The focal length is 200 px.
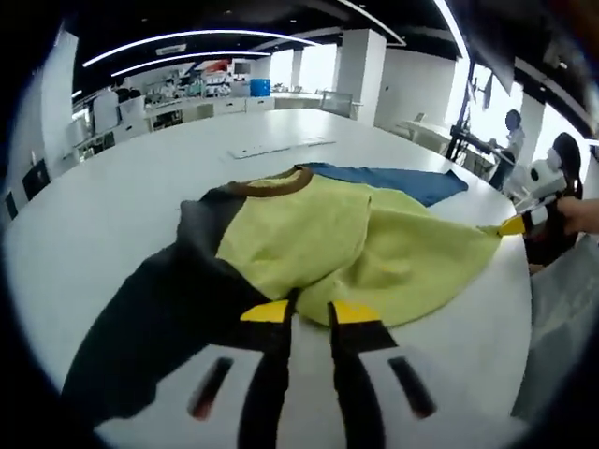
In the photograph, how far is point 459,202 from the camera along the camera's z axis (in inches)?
13.18

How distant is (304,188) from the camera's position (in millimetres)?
285

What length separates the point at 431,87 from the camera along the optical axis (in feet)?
10.72

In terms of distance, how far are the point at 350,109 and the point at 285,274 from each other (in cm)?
307.7

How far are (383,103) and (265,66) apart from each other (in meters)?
4.47

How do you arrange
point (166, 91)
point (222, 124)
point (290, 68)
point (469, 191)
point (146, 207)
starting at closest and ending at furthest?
point (146, 207), point (469, 191), point (222, 124), point (166, 91), point (290, 68)

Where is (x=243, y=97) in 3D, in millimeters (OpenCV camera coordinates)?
(-795, -1507, 2019)

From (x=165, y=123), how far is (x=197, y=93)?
1.78 m

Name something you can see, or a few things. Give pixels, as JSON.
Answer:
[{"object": "garment", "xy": [346, 248]}, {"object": "person", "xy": [510, 140]}, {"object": "counter", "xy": [131, 187]}]

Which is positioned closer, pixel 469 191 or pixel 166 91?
pixel 469 191

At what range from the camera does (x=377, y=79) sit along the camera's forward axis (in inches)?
143.70

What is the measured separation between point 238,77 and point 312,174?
5723mm

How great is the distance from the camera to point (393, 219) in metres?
0.20

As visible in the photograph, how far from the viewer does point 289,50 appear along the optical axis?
492.8 centimetres

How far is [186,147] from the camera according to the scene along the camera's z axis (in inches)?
16.74

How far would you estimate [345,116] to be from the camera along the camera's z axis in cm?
266.1

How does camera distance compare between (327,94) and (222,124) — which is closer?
(222,124)

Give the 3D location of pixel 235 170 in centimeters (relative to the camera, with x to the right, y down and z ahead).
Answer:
(-12.8, -8.6, 32.6)
